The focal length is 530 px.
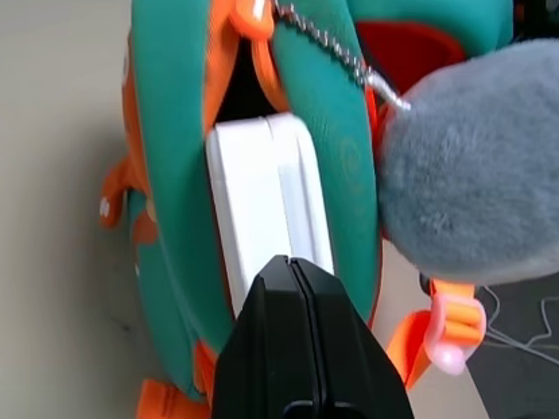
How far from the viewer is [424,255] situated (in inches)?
6.98

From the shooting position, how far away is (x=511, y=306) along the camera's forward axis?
57.95 inches

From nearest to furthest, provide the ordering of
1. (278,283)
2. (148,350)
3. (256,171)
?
(278,283)
(256,171)
(148,350)

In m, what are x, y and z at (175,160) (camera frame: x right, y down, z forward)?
(-0.032, -0.015, 0.163)

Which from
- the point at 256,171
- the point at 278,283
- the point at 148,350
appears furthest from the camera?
the point at 148,350

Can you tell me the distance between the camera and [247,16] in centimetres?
16.2

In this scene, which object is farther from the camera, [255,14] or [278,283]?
[255,14]

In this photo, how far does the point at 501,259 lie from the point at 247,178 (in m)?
0.08

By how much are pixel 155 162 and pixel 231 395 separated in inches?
3.86

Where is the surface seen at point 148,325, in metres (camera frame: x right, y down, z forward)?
(-0.076, 0.067, 0.302)

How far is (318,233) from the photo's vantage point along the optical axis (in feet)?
0.51

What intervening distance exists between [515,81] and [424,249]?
57 millimetres

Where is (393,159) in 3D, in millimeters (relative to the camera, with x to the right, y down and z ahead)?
(37, -16, 181)

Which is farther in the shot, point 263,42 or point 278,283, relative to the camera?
point 263,42

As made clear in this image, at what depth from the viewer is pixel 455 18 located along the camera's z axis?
0.607 feet

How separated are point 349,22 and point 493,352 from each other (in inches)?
54.25

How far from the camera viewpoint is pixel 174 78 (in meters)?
0.16

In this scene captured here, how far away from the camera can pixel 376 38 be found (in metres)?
0.19

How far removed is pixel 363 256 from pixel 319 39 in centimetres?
7.0

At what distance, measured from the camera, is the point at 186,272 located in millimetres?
172

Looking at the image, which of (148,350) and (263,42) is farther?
(148,350)

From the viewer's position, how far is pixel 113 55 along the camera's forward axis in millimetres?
492

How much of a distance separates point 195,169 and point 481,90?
3.57 inches
